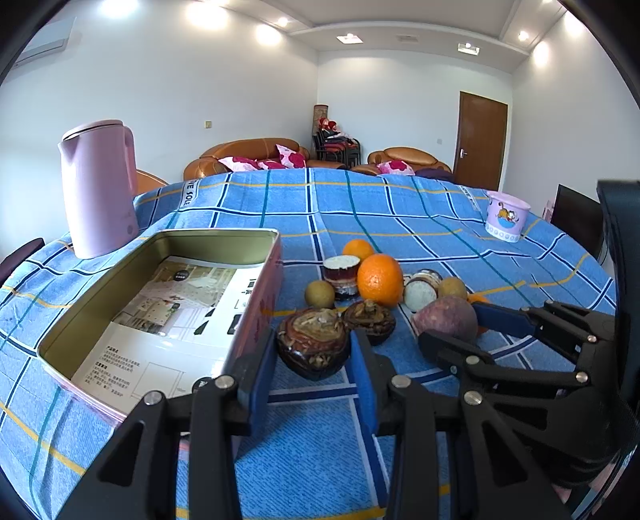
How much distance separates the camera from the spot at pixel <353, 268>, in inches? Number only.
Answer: 8.1
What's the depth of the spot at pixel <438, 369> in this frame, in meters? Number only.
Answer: 0.149
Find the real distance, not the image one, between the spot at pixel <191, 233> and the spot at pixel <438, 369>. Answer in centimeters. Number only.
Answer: 26.4
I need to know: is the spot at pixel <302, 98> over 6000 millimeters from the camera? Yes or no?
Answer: No.
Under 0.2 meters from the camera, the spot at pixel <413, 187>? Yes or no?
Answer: No.
